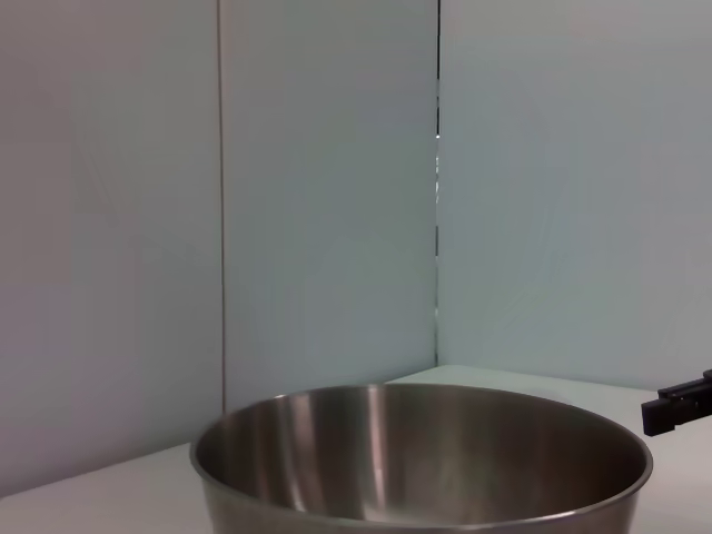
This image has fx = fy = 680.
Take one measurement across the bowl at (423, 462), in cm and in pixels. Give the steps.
Real size ≈ 21.1 cm
Opposite edges: (190, 458), (652, 458)
Size in the image = 652 − 190 = 462 px
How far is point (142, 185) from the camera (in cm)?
59.2
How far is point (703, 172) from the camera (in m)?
0.764
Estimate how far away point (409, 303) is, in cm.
91.9
